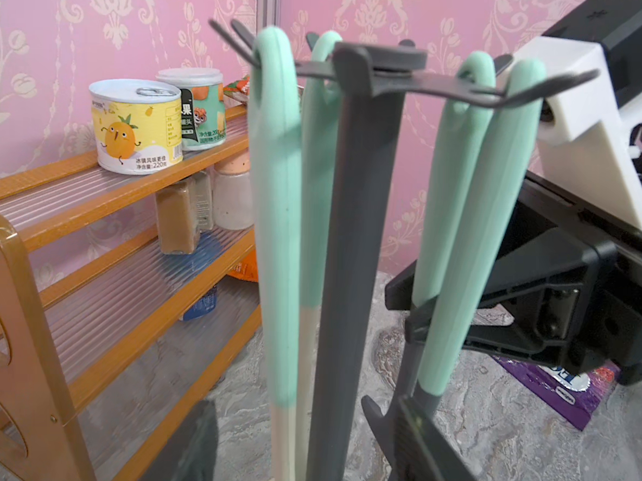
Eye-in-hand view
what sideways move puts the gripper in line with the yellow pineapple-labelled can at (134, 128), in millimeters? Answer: Left by 144 millimeters
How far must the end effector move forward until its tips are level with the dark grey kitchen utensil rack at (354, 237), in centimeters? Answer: 3.7 centimeters
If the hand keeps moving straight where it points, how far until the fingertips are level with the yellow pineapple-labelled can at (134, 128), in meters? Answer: 0.239 meters
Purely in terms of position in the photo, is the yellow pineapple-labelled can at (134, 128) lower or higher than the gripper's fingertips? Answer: Higher
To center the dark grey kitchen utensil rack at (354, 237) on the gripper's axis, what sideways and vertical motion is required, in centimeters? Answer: Right by 1.5 centimeters / up by 2.8 centimeters
